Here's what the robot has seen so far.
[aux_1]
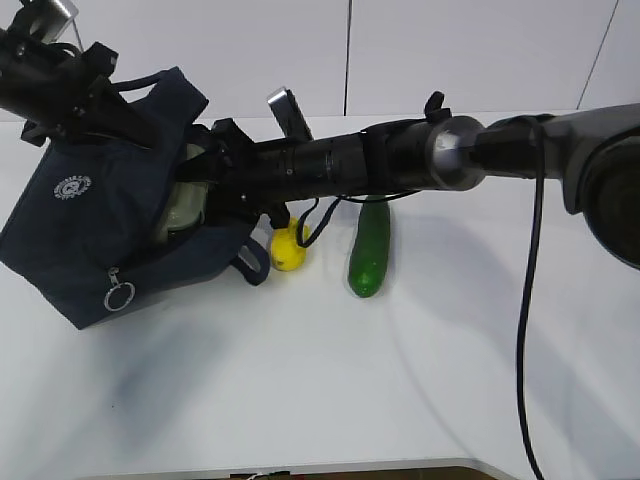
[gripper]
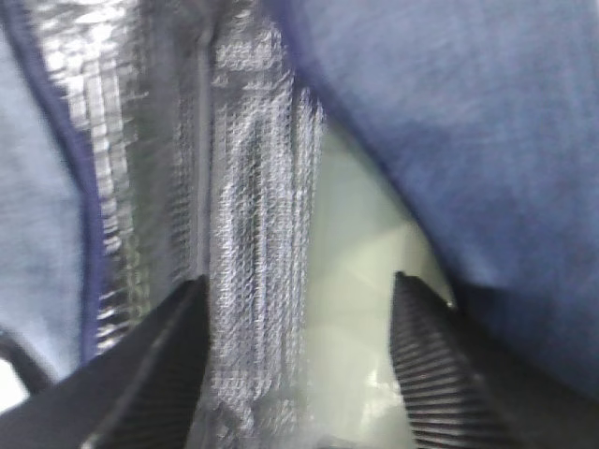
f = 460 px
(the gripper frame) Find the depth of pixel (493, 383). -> I'd estimate 2.8 inches.
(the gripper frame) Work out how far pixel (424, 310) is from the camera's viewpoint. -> It's 3.7 inches away.
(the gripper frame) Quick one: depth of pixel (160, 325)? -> I'd say 3.5 inches.
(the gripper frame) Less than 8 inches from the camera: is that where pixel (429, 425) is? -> yes
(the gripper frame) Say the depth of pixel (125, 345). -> About 3.3 inches.
